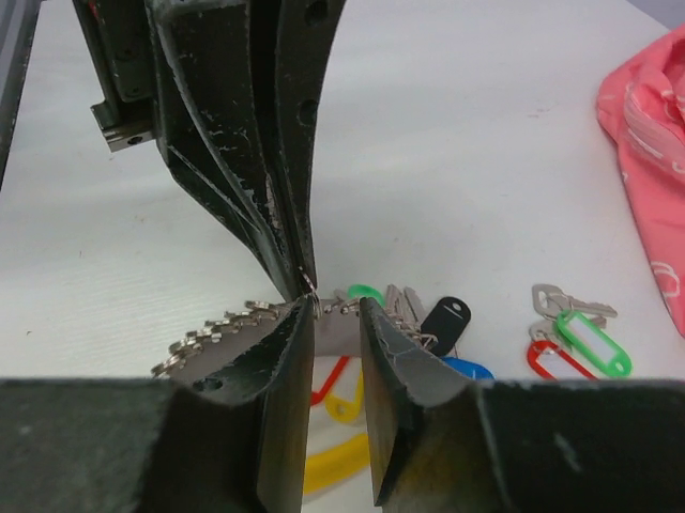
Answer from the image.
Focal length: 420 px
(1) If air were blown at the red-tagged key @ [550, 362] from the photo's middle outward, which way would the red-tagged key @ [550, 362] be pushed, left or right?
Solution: right
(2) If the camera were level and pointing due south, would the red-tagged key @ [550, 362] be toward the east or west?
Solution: west
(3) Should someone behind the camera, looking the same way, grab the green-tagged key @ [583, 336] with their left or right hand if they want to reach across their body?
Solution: left
